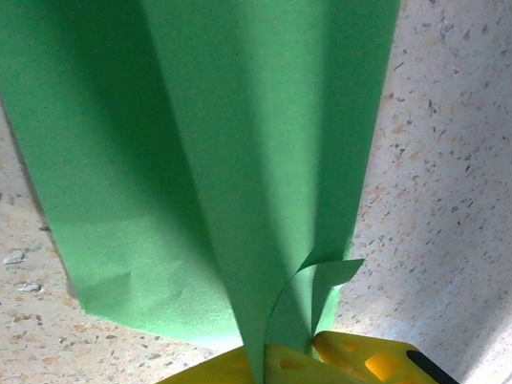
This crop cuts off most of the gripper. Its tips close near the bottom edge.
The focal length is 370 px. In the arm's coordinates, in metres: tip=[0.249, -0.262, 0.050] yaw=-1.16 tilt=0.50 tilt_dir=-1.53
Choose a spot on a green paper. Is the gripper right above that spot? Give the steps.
Green paper: pixel (229, 172)
Going straight down, the gripper lands at: (210, 272)
Gap right in the picture ≈ 0.009 m
Gap up in the picture ≈ 0.034 m
Picture right, in the arm's axes = (cos(yaw), sin(yaw)) = (cos(-1.16), sin(-1.16)) = (0.399, -0.917)
Picture up, in the arm's axes = (-sin(yaw), cos(yaw)) = (0.917, 0.399)
Move = gap right × picture right + gap up × picture up = 0.009 × (0.399, -0.917) + 0.034 × (0.917, 0.399) = (0.035, 0.005) m
Goal = tip + move = (0.249, -0.262) + (0.035, 0.005) = (0.284, -0.257) m
Distance to move = √(0.035² + 0.005²) = 0.035 m
Lined up (within 0.02 m)? 0.035 ≥ 0.02, so no
